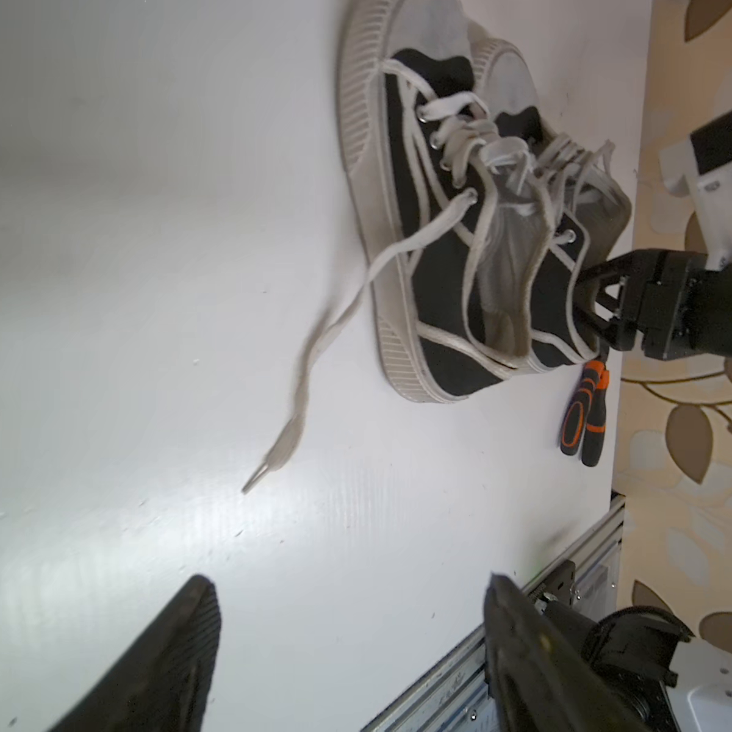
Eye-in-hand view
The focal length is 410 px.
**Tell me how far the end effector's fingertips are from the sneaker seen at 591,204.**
31.9 cm

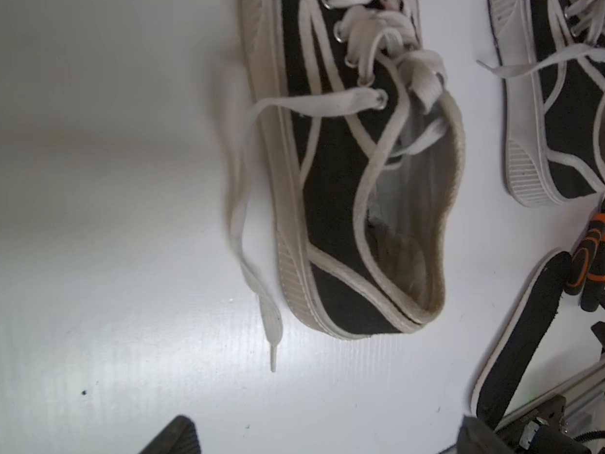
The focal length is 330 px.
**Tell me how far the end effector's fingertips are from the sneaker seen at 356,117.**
11.6 cm

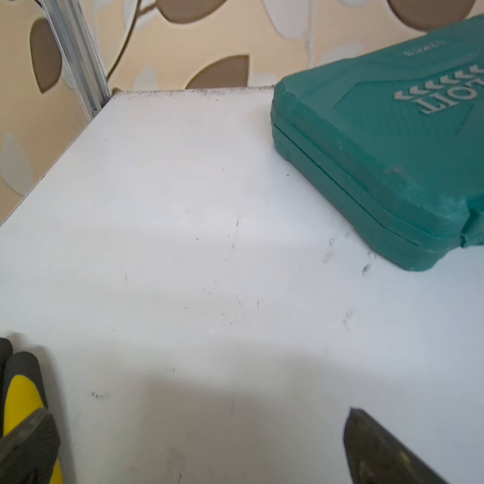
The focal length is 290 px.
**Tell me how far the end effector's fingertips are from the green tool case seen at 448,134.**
21.2 cm

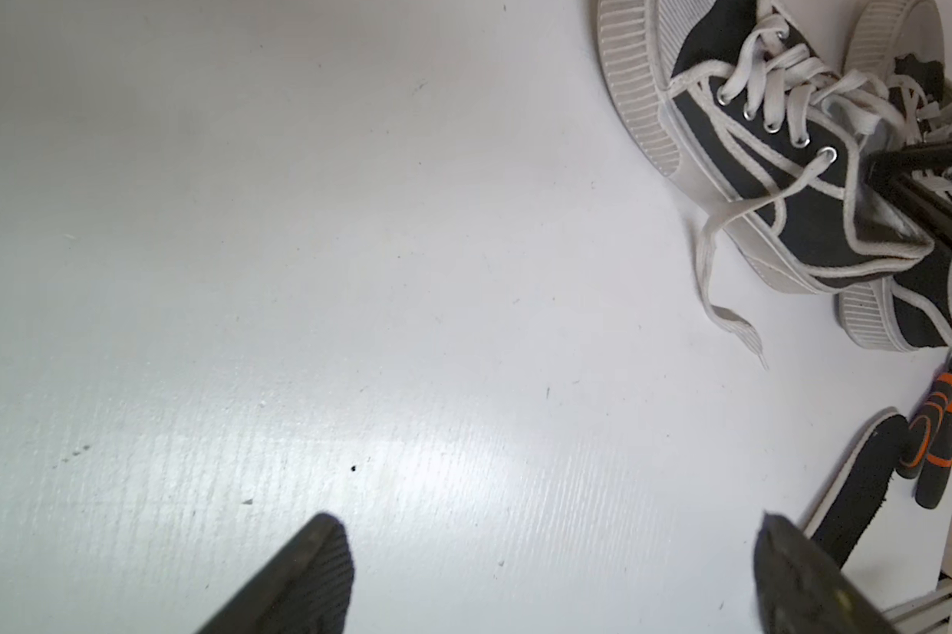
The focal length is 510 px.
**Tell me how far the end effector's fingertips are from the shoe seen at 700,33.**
21.4 cm

